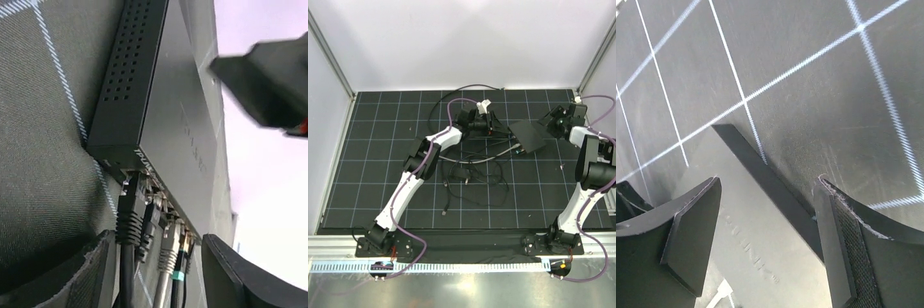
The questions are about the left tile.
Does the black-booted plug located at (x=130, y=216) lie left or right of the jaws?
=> Left
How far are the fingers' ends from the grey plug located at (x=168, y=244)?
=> Around 0.061 meters
